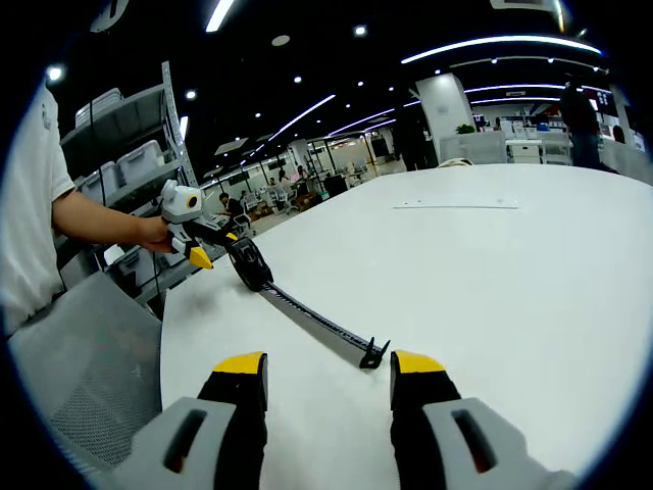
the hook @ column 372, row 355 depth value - 14.5 centimeters.
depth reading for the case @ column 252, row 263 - 33.5 centimeters.
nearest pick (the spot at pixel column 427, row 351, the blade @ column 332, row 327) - The spot at pixel column 427, row 351.
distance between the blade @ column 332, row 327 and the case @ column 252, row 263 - 19.5 centimeters.
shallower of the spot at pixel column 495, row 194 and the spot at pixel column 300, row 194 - The spot at pixel column 495, row 194.
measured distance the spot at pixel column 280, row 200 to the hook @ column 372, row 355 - 513.5 centimeters.
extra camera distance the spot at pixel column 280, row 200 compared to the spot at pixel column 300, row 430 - 484.2 centimeters.
